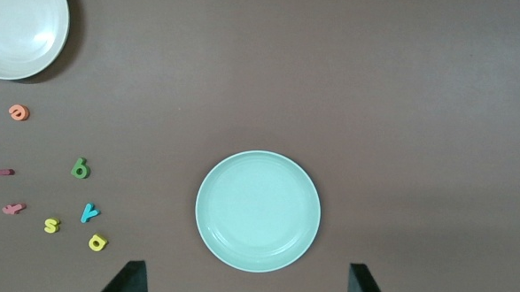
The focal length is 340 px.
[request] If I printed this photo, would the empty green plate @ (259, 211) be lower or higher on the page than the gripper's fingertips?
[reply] Higher.
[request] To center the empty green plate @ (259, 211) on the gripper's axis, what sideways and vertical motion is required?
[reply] 0.3 in to the left / 3.6 in down.
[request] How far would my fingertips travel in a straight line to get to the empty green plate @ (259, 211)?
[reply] 15.8 in.
